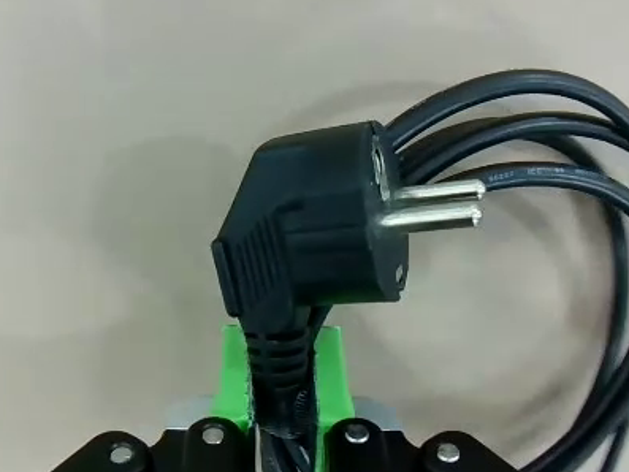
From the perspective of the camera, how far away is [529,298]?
0.604ft

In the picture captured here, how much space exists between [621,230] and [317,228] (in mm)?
127

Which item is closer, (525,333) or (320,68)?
(320,68)

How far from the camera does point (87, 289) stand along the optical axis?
17.1 centimetres

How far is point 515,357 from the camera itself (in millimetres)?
187

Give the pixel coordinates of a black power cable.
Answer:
[304, 233]

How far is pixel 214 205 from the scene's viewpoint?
6.69 inches

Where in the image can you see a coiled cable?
(544,176)

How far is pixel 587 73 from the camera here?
0.568 ft

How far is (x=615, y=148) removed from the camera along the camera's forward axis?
0.584 feet

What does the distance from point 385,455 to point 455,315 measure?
0.294 feet

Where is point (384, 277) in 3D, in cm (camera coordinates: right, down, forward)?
(1.4, 0.8, 11.5)

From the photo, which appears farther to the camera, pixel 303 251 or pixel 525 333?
pixel 525 333

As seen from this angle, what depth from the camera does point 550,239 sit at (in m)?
0.18

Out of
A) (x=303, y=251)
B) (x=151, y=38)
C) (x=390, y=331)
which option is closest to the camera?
(x=303, y=251)

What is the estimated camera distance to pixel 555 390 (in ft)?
0.63

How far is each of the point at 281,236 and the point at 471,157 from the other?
3.23 inches

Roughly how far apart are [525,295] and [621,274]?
38mm

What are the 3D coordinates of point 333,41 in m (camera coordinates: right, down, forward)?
(0.006, -0.058, 0.165)
